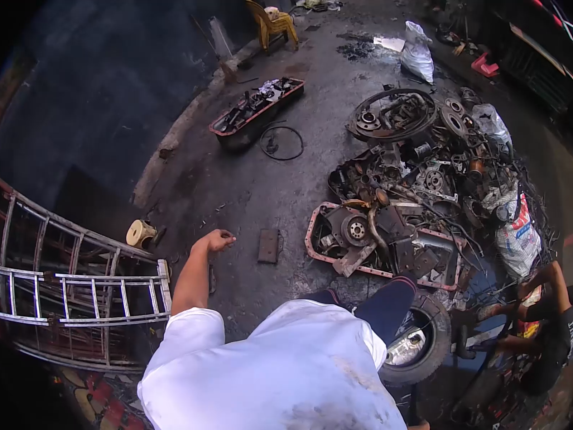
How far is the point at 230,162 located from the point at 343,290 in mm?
1519

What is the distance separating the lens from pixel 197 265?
0.468 metres

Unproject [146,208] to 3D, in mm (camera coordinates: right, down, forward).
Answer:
(-1614, -80, 2161)

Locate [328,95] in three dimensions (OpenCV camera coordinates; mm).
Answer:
(435, -1296, 2098)

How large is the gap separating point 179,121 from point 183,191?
40.94 inches

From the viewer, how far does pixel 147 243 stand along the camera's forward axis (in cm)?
192.7

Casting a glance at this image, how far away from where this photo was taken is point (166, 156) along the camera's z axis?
2.254 m

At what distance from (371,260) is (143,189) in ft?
8.162

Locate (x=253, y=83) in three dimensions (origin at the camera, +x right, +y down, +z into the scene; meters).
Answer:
(-0.458, -1.682, 2.447)

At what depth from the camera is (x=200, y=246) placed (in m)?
0.538

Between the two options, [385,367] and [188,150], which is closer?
[385,367]

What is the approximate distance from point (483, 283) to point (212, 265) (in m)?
2.225

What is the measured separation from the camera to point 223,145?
6.423 feet

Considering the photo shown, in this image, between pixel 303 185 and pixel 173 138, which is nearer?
pixel 303 185

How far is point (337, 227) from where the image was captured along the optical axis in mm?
1266

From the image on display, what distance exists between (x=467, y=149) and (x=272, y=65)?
251.6 cm

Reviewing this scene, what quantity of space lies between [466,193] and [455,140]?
478mm

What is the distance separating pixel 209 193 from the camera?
2030 mm

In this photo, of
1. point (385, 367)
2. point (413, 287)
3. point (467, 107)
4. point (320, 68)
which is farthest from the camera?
point (320, 68)

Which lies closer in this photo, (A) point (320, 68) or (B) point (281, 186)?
(B) point (281, 186)

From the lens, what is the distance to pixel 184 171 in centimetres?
221.2

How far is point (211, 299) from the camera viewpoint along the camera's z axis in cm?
161.2

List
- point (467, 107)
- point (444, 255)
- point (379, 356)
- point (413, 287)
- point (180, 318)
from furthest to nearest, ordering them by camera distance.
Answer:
1. point (467, 107)
2. point (444, 255)
3. point (413, 287)
4. point (379, 356)
5. point (180, 318)
